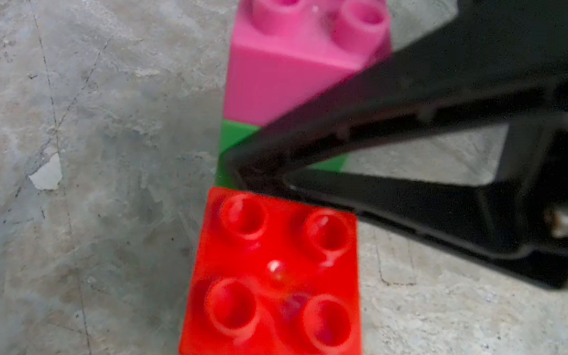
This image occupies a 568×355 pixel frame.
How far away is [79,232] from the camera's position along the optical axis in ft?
0.50

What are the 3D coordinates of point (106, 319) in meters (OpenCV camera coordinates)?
(-0.075, 0.056, 0.136)

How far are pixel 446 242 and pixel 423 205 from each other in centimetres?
1.2

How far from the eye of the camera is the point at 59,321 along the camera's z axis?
0.13 metres

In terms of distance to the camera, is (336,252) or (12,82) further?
(12,82)

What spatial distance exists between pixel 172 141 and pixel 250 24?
0.13 metres

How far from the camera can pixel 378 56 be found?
7.8 centimetres

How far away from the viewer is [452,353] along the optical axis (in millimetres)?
164

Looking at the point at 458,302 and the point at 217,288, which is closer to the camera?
the point at 217,288

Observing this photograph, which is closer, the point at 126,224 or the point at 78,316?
the point at 78,316

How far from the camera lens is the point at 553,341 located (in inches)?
7.08

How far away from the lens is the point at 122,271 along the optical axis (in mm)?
148

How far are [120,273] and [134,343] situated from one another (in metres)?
0.03

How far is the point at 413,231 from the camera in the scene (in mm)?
99

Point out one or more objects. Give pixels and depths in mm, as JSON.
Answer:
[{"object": "red brick", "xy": [272, 286], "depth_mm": 80}]

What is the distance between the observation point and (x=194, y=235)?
16.5 centimetres

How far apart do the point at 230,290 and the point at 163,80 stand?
0.565ft

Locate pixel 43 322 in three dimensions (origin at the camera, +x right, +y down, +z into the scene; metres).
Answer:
(-0.099, 0.055, 0.129)
